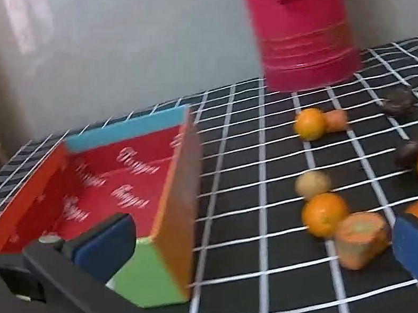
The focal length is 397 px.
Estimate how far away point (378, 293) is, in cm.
21.0
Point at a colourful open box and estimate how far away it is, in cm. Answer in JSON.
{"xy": [100, 182], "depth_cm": 43.4}
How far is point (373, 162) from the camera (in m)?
0.342
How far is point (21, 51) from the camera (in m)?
0.658
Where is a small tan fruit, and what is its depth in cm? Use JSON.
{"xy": [312, 183], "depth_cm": 29.9}
